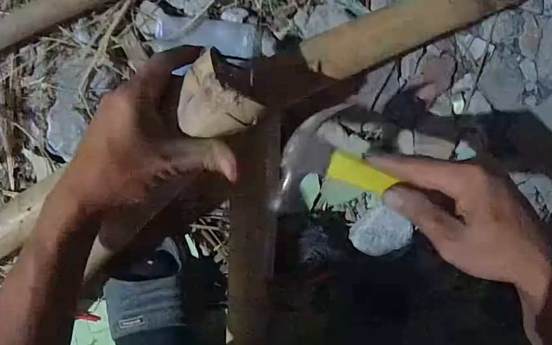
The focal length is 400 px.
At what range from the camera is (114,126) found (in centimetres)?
26.8

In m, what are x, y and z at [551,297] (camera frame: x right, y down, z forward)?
(0.517, 0.205, 0.587)

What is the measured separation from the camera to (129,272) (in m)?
0.446

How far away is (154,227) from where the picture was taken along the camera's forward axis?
1.480 ft

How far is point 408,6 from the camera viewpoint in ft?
1.315

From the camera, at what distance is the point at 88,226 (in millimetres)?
267

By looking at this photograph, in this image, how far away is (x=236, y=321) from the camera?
0.483m

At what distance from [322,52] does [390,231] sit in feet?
0.793

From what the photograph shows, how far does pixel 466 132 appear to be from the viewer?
0.506 m

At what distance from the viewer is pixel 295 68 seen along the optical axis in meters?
0.440

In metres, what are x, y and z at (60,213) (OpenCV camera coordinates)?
(-0.148, 0.027, 0.249)

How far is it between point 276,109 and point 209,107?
0.151m

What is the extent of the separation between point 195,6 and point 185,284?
0.323 meters

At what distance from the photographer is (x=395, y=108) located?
479 mm

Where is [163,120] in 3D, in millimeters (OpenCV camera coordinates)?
(-84, -40, 293)

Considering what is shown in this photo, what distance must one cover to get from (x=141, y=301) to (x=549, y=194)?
0.650 m

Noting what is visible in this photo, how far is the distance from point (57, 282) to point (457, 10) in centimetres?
48.0
